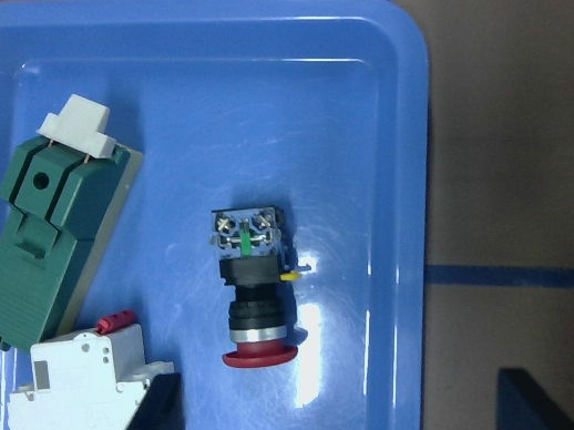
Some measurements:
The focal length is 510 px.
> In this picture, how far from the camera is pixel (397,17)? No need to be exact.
Approximately 0.25 m
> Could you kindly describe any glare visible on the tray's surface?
Bright, whitish reflections
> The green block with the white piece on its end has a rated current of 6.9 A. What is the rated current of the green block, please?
6.9 A
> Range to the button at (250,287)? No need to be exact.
Approximately 0.26 m
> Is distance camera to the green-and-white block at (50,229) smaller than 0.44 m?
Yes
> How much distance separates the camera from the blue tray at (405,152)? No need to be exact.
Approximately 0.25 m
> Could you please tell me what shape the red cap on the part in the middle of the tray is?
The red cap is round, like a flattened disc.
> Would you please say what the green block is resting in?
The green block is resting in the blue tray.
